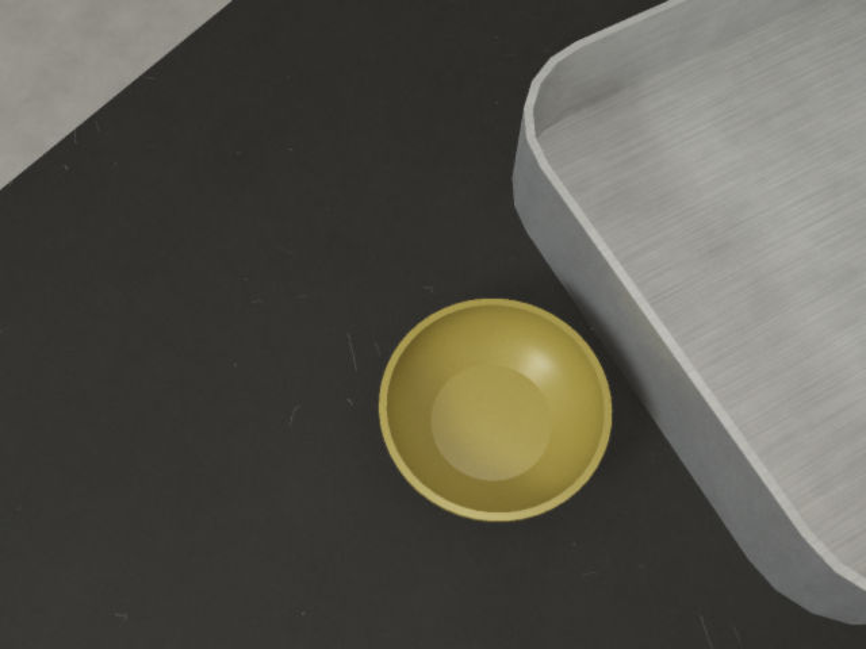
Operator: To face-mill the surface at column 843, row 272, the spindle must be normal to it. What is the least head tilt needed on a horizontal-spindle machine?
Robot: 90°
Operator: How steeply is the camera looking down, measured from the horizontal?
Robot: 66°
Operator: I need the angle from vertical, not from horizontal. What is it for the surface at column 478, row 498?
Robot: 48°
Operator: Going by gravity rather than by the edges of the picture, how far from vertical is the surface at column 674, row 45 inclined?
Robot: 0°
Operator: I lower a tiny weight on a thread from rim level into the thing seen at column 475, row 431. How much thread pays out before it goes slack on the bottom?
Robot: 1.0 in
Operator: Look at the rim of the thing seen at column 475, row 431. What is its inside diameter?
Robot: 3.6 in
